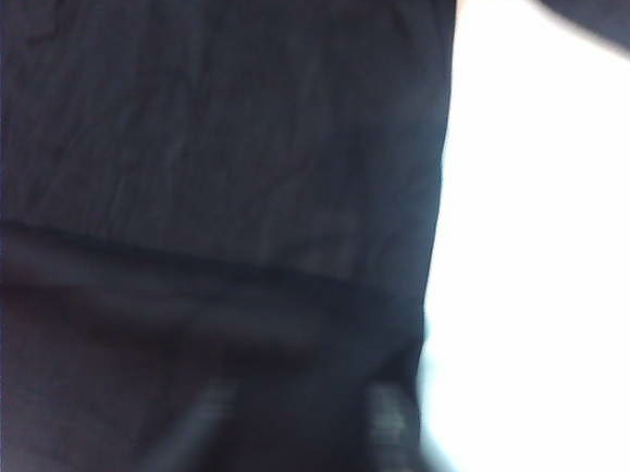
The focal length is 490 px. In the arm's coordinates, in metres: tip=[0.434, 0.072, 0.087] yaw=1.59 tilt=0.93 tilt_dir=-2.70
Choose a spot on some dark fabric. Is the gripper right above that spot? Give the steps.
Dark fabric: pixel (225, 115)
Going straight down, the gripper lands at: (408, 386)
Gap right in the picture ≈ -0.076 m
Gap up in the picture ≈ 0.098 m
Picture right, in the arm's axes = (cos(yaw), sin(yaw)) = (cos(1.59), sin(1.59)) = (-0.019, 1.000)
Picture up, in the arm's axes = (-sin(yaw), cos(yaw)) = (-1.000, -0.019)
Move = gap right · picture right + gap up · picture up = -0.076 · (-0.019, 1.000) + 0.098 · (-1.000, -0.019) = (-0.097, -0.078) m
Target = tip + move = (0.434, 0.072) + (-0.097, -0.078) = (0.337, -0.006) m
Length of the move = √((-0.097)² + (-0.078)²) = 0.124 m
Lined up (within 0.02 m)? 0.124 ≥ 0.02, so no
